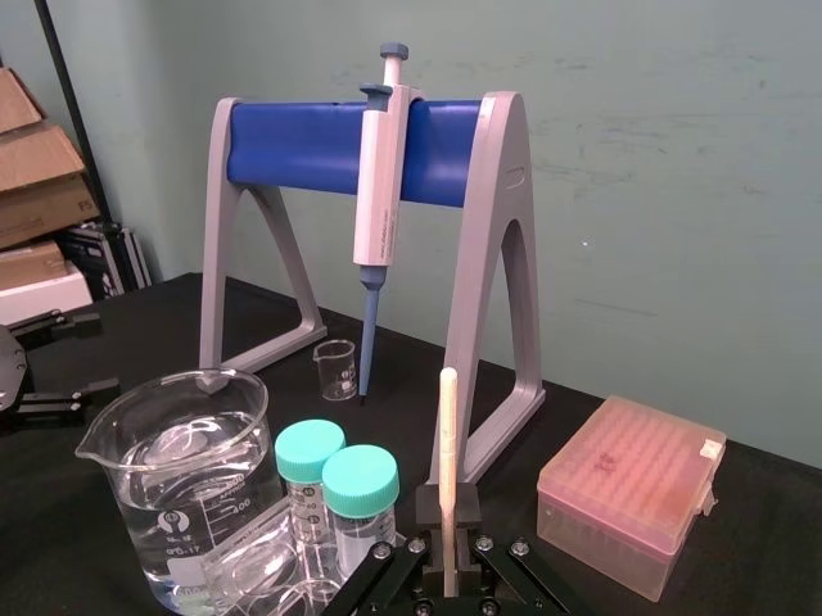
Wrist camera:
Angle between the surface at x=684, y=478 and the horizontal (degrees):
2
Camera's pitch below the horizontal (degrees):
24
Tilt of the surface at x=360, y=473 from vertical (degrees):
88
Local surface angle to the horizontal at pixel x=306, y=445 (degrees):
2
